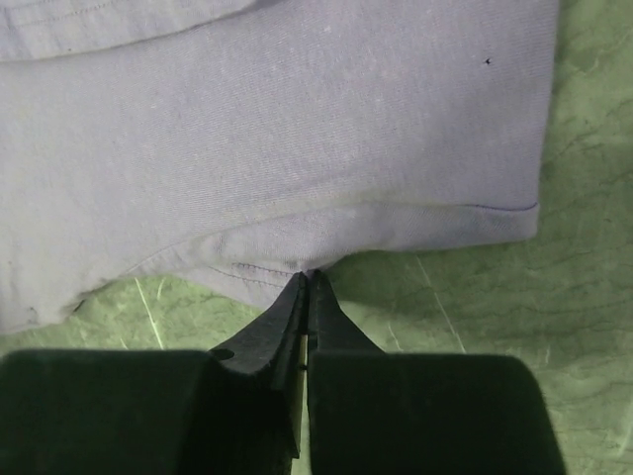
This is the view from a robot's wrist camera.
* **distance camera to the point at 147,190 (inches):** 6.0
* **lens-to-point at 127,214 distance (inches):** 6.5
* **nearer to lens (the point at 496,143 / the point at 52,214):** point at 496,143
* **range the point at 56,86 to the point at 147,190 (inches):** 2.6
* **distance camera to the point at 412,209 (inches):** 4.3
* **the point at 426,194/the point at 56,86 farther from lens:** point at 56,86
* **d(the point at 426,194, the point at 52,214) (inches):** 7.5
